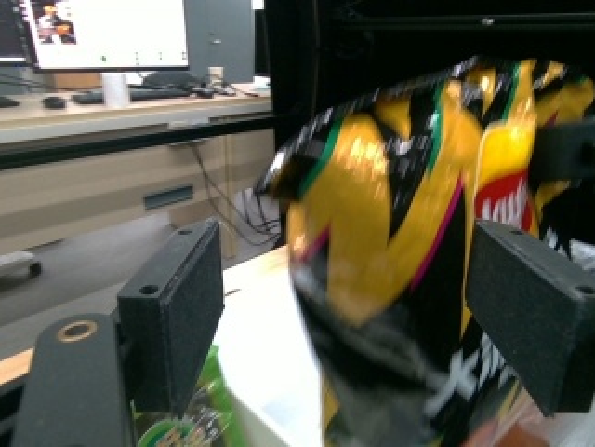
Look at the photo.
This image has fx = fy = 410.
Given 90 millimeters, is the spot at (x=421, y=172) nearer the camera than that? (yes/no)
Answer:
No
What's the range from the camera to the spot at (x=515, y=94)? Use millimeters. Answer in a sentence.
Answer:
The estimated depth of the spot at (x=515, y=94) from the camera is 153 millimeters.
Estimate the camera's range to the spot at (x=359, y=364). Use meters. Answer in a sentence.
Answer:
The range from the camera to the spot at (x=359, y=364) is 0.147 meters.
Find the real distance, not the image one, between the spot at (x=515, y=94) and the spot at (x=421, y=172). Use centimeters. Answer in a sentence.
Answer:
The segment joining the spot at (x=515, y=94) and the spot at (x=421, y=172) has a length of 6.1 centimeters.
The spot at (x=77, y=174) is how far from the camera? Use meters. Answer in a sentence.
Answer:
In this image, the depth of the spot at (x=77, y=174) is roughly 1.368 meters.
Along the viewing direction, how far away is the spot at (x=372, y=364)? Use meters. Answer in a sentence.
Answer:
The z-distance from the camera to the spot at (x=372, y=364) is 0.144 meters.
